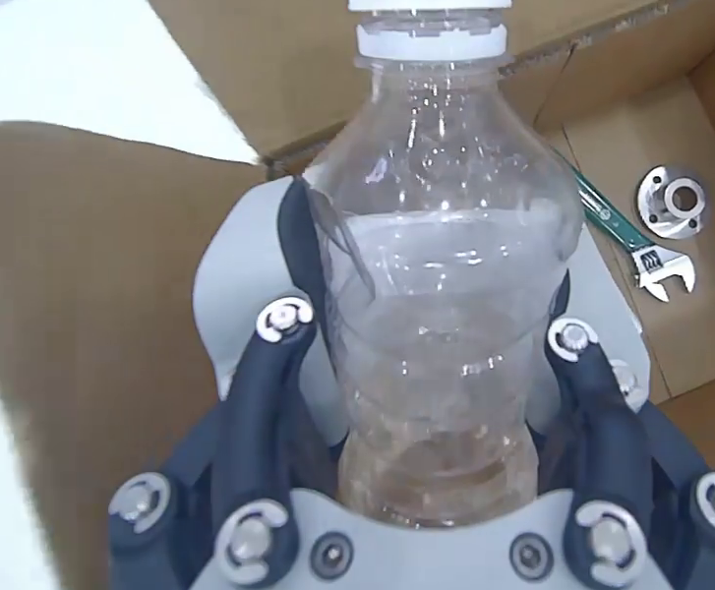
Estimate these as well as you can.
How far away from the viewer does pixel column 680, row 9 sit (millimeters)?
Approx. 185 millimeters
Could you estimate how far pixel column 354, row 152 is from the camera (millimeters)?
Approx. 95 millimeters
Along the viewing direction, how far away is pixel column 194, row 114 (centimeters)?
Approx. 38.9 centimeters
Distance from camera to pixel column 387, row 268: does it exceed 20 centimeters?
Nope
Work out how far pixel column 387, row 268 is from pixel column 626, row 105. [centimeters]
Approx. 33.8 centimeters
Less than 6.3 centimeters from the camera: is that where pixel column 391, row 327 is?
Nope
